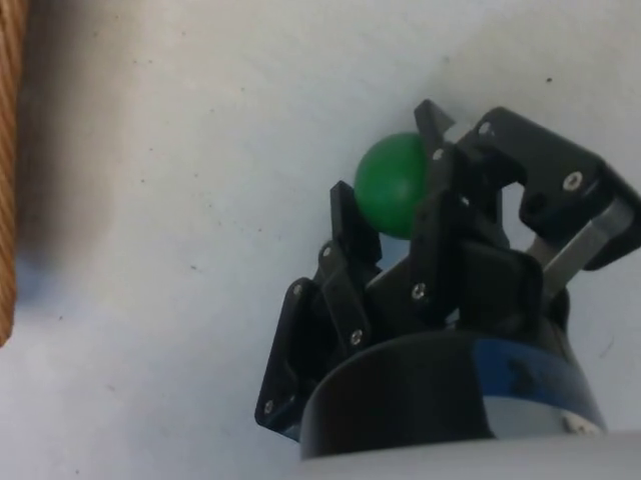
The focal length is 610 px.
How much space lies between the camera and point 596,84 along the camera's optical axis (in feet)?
0.875

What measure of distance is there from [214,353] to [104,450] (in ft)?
0.469

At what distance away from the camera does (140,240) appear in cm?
33.3

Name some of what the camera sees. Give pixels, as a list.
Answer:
- ball [389, 184]

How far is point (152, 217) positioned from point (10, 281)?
75 mm

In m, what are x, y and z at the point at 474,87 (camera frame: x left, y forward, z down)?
(-0.067, 0.270, -0.072)

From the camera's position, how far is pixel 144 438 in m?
0.443

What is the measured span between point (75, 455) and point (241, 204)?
10.66 inches

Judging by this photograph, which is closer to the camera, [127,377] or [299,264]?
[299,264]

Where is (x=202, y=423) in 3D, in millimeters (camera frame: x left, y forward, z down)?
(84, 429, 121)

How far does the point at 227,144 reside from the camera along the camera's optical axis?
0.966 ft

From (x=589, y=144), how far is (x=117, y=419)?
348mm

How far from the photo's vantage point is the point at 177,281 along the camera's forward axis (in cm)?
35.0

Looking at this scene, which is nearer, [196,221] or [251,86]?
[251,86]

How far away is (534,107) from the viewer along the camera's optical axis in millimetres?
274

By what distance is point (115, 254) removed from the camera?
340 millimetres

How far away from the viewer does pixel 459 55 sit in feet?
0.861
